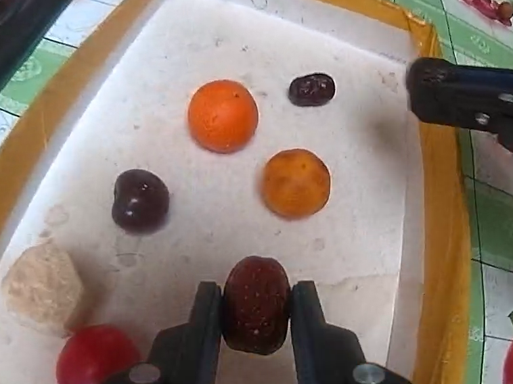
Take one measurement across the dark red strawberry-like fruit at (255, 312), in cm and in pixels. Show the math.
Actual size ~ 2.9 cm
Edge pixels: (252, 354), (260, 257)
Size in pixels = sqrt((260 - 252)**2 + (354 - 257)**2) = 97 px
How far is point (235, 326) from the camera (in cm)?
10.9
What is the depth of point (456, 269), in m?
0.152
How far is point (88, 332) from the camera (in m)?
0.131
